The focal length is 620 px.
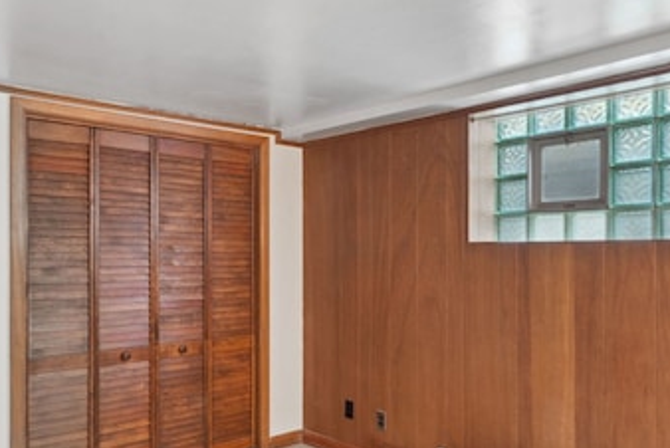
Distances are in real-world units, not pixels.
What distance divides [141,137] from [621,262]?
2.71 meters

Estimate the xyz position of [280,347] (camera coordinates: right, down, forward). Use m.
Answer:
(-0.40, 0.90, 4.39)

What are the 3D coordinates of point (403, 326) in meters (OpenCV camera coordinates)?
(0.42, 0.65, 3.91)

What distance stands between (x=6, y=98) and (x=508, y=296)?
9.35ft

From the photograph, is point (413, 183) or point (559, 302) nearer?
point (559, 302)

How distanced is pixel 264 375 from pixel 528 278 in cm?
192

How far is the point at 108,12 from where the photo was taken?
7.32 ft

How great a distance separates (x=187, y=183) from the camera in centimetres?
395

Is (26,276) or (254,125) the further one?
(254,125)

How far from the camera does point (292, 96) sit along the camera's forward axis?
11.5 feet

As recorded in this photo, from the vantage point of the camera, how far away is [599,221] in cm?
319

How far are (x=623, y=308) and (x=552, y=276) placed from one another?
0.37 metres

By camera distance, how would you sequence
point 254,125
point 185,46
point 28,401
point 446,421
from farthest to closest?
point 254,125
point 446,421
point 28,401
point 185,46

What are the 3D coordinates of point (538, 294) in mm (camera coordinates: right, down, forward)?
(1047, 379, 3318)

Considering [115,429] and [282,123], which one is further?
[282,123]

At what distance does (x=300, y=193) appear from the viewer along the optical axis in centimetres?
459

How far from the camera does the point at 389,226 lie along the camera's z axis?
4.01m

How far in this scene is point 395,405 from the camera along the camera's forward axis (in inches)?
154

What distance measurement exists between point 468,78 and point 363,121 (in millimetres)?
842

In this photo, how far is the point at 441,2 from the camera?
2.28 metres

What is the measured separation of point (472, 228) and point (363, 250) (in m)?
0.83

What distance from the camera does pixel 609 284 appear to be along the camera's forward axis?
3.08 meters

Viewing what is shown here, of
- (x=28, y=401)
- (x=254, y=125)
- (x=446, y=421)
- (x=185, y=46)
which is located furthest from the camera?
(x=254, y=125)
